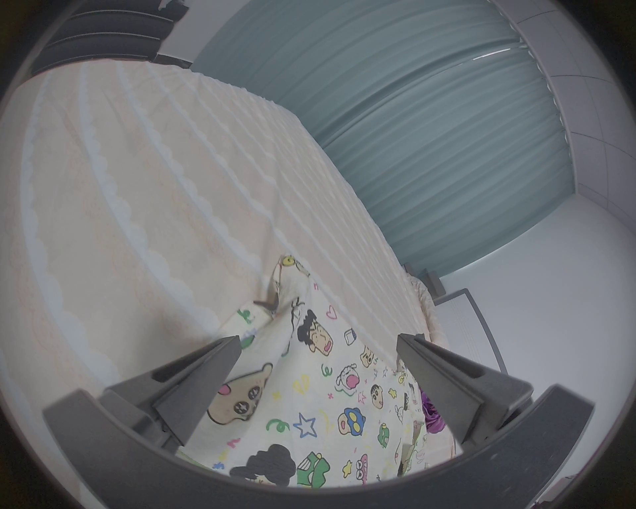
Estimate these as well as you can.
depth of the point at (297, 147)
Use centimeters. Digits only.
55.5
What is the true 3D distance from the point at (256, 399) to the point at (438, 135)? Use centimeters. Digits only.
160.0
Find the distance between the point at (438, 135) and the camera. Use centimeters. Digits only.
94.8
